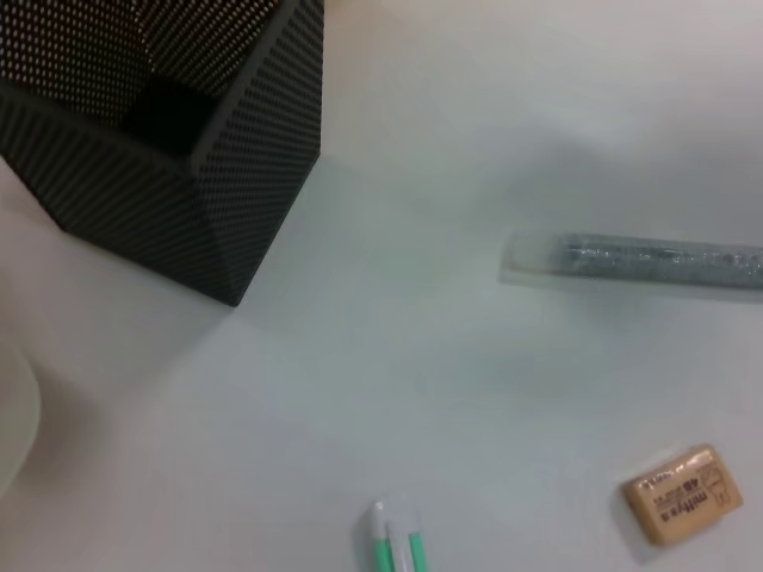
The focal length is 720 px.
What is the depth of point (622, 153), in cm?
28.9
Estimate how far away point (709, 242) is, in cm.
27.9
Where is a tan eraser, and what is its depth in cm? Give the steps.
Position in the image: (683, 495)
Edge pixels: (637, 520), (729, 471)
Span in the image = √((729 − 637)² + (520 − 471)²) = 104 px
Physical span ≈ 3.4 cm
Distance from the camera = focal length × physical span / span in the image = 720 × 3.4 / 104 = 23.5 cm
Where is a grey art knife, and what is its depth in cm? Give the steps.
Position in the image: (644, 260)
Edge pixels: (633, 279), (636, 239)
Span in the image = √((636 − 633)² + (279 − 239)²) = 40 px
Physical span ≈ 1.5 cm
Distance from the camera = focal length × physical span / span in the image = 720 × 1.5 / 40 = 27.0 cm
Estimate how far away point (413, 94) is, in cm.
29.1
